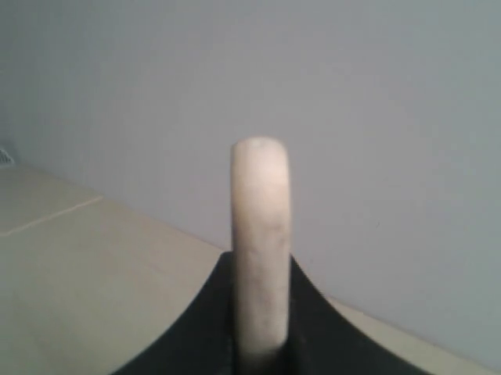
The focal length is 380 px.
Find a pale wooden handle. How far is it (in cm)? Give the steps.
Position in the image: (260, 164)
Edges: (235, 256), (289, 254)
Size in pixels = √((289 - 235)² + (256 - 254)²) = 54 px
Real size ≈ 1.0 cm
Distance = focal length × real size / size in pixels = 380 × 1.0 / 54 = 7.0 cm
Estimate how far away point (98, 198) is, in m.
0.957
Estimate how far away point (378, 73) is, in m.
0.382
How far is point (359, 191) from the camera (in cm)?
44.2
